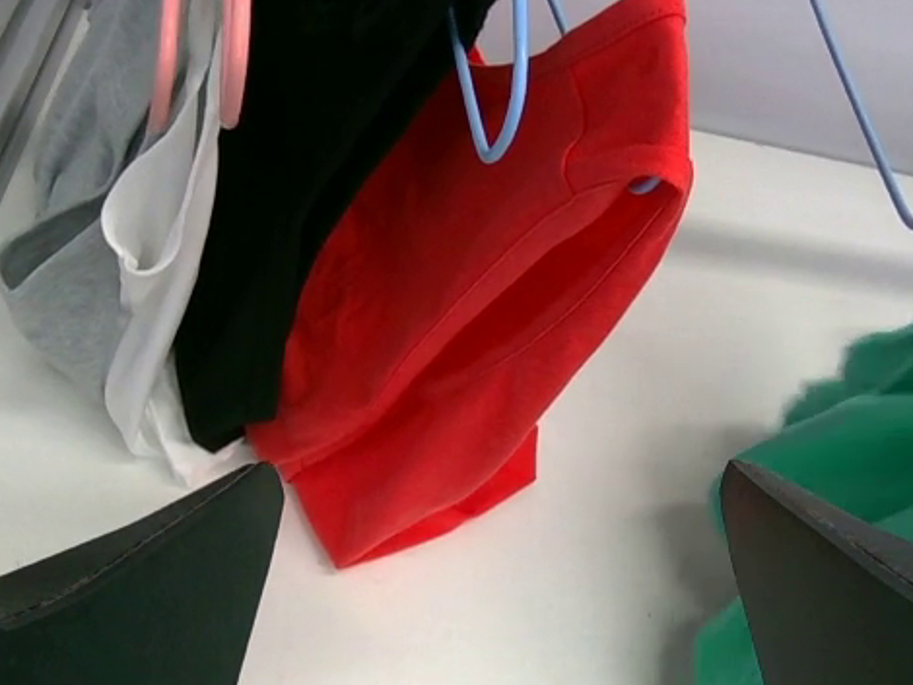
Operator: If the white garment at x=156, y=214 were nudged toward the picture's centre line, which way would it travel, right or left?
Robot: right
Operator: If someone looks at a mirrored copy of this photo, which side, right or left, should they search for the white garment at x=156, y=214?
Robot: right
